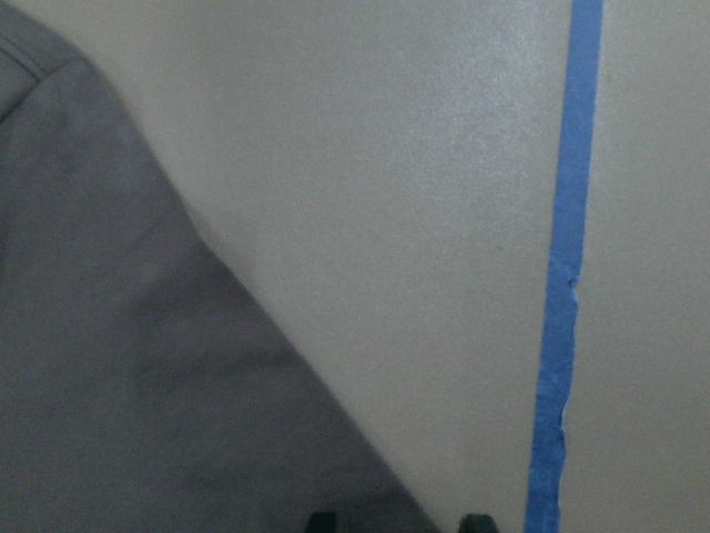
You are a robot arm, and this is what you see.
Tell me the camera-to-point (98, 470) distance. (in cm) About 15.1 centimetres.
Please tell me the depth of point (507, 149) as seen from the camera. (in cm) About 16.0 centimetres.
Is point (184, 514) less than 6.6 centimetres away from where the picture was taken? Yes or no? No.
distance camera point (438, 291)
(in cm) About 15.5 centimetres.
